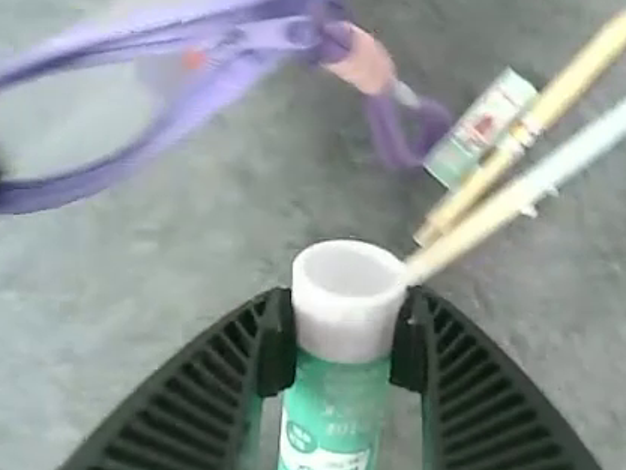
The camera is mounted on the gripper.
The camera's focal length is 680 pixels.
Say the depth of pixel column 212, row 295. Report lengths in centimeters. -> 36.0 centimeters
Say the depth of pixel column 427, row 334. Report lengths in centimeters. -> 12.1 centimeters
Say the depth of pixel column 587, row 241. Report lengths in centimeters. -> 28.7 centimeters
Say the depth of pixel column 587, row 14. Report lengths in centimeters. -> 29.9 centimeters
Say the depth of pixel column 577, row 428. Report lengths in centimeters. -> 27.9 centimeters
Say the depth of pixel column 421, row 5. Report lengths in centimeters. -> 33.4 centimeters
